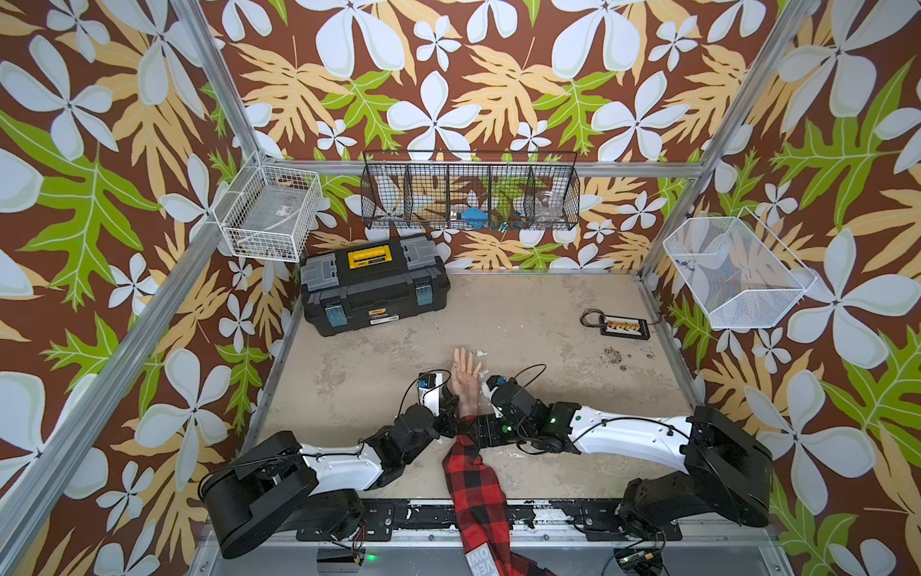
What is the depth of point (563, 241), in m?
1.172
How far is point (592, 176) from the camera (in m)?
0.994
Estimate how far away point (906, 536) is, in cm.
51.9
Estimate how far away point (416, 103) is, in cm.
83.7
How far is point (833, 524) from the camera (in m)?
0.620
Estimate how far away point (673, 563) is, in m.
0.720
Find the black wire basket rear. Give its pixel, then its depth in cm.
(429, 190), 99.2 cm
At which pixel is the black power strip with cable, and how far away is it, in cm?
(625, 327), 107.0 cm
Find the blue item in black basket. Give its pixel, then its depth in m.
(476, 218), 0.958 m
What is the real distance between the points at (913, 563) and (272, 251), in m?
1.230
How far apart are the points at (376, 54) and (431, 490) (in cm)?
97.1
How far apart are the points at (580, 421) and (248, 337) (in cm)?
82.7
